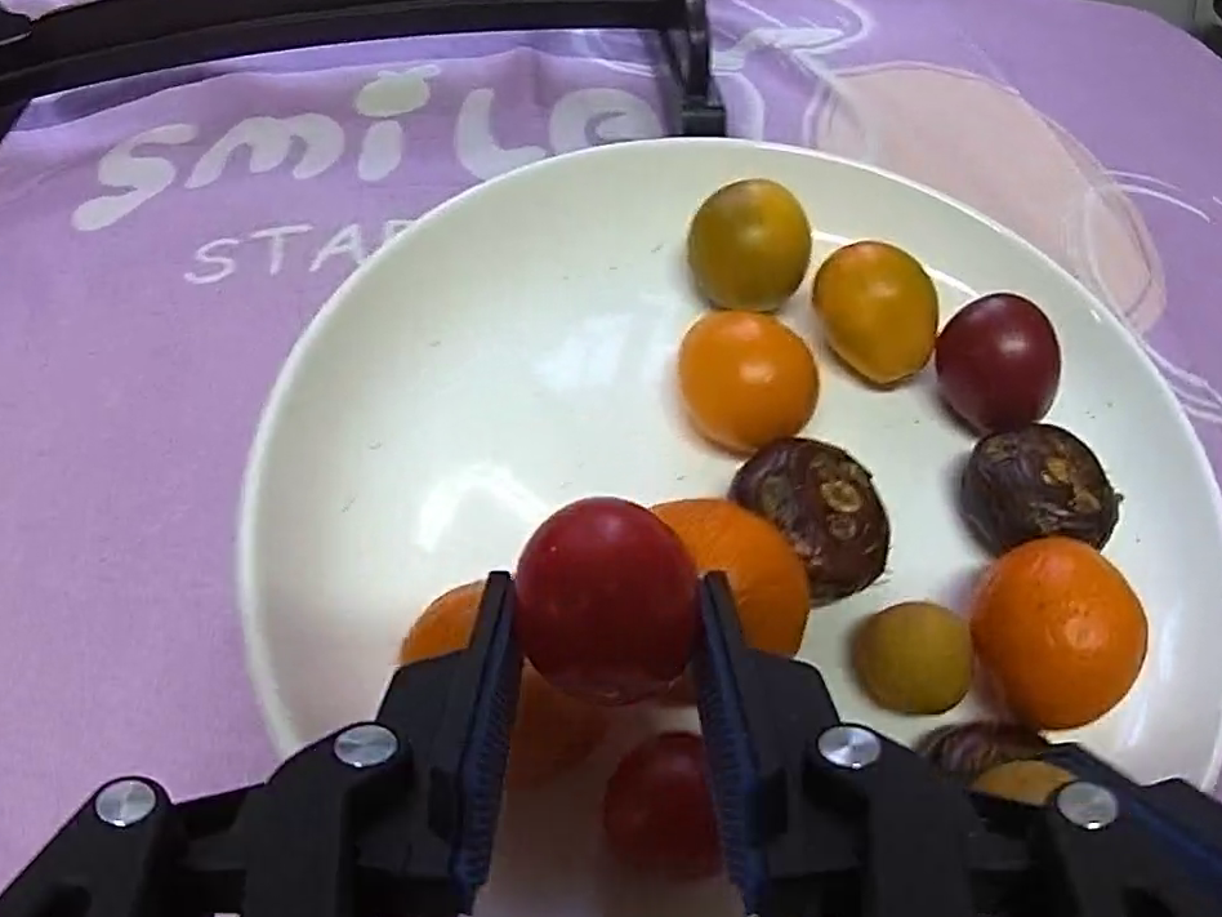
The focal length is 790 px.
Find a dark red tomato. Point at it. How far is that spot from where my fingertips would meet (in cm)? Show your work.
Where the fingertips would meet: pixel (602, 611), depth ≈ 13.1 cm
Dark red tomato: pixel (603, 581), depth ≈ 10.9 cm
Ahead = object depth - fingertip depth = 10.9 - 13.1 = -2.2 cm
Right of the fingertips ≈ 0.0 cm
Down from the fingertips ≈ -1.0 cm
Straight-line distance = √(ahead² + right² + down²) = √((-2.2)² + 0.0² + (-1.0)²) = 2.4 cm
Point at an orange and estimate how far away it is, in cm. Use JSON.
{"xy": [1055, 610], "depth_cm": 14.3}
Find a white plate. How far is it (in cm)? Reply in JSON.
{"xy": [489, 377], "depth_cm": 21.9}
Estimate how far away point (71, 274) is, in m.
0.24
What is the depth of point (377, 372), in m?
0.20
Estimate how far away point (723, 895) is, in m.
0.14
